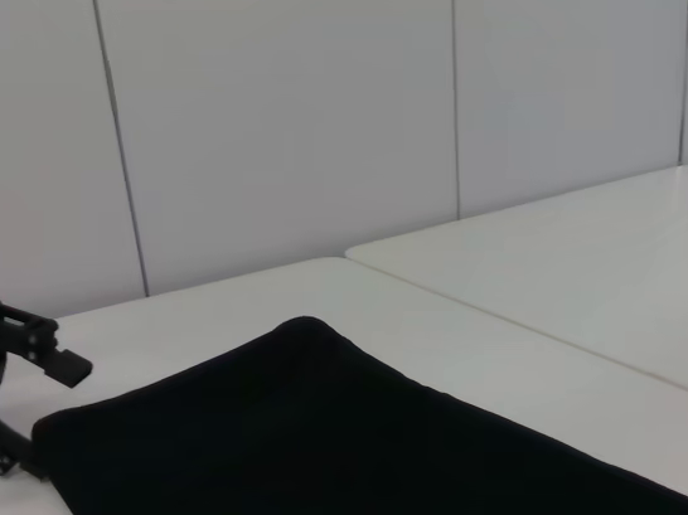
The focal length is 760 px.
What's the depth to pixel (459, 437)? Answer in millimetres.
The camera is 444 mm from pixel (459, 437).
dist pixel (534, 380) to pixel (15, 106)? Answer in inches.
It comes to 19.7 in.
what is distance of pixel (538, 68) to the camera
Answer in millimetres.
Its depth is about 957 mm.
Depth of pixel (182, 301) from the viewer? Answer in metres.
Somewhere near 0.736 m.
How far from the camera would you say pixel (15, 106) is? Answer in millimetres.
I'd say 679 mm.
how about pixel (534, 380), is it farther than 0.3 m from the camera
Yes.
